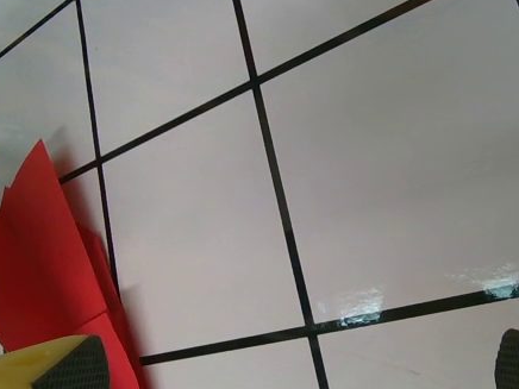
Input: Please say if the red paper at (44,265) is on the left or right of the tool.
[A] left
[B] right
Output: A
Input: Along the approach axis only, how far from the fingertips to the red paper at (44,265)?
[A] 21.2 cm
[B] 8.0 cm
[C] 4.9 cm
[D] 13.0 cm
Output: D
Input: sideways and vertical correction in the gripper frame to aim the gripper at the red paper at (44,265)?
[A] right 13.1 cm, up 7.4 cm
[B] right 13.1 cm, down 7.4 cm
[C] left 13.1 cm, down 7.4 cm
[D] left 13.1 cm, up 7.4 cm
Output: C
